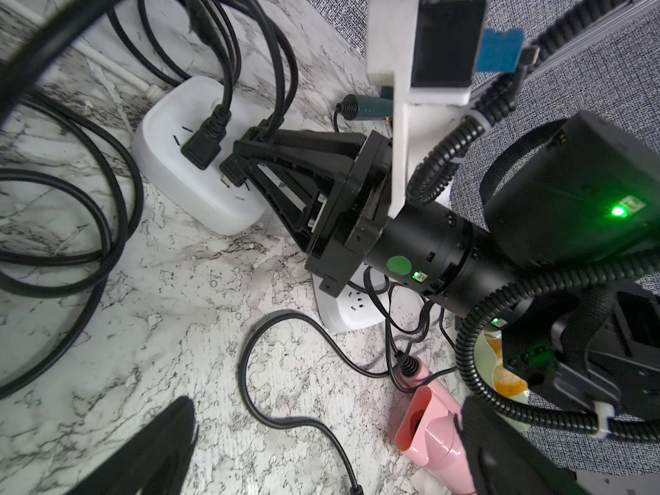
(1) If a tag for the gripper must sit beside it facing the plug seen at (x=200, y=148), should it go on the gripper's right or left side?
Solution: Left.
(2) In this photo, which edge of the pink blow dryer faces toward the white socket block seen at (x=227, y=207): left or right?
Solution: Left.
(3) Would `dist(the white socket block seen at (x=227, y=207)) < dist(the pink blow dryer)` evaluate to true, with dist measured from the camera?
Solution: Yes.
(4) A robot reported the white socket block seen at (x=227, y=207) as the less distant object compared with the pink blow dryer. Was that report accurate?
Solution: Yes.
(5) Suppose the frame gets spun around a half turn. Would the pink blow dryer then be to the left or right of the white socket block seen at (x=227, y=207)?
Solution: Left.
(6) Scanning the gripper left-to-right across the camera view, does it line up with the plug after or before crossing where it is now?
Solution: Before.
